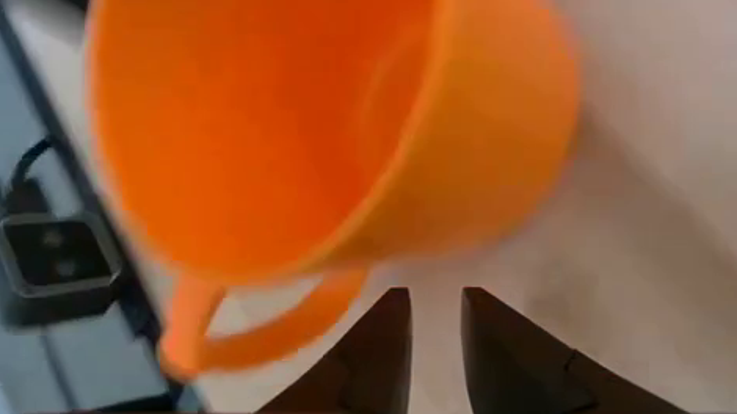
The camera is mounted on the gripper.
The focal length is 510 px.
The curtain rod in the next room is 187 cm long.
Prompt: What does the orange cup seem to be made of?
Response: Plastic or glazed ceramic

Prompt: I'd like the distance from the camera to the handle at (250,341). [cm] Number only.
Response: 13.3

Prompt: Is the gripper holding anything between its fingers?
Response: No, nothing

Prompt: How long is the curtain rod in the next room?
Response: 187 cm

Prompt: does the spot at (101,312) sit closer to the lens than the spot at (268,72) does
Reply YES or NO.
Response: NO

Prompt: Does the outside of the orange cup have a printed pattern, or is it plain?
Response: Plain

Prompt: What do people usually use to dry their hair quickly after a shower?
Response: A hair dryer

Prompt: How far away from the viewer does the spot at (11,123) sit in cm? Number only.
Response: 34.7

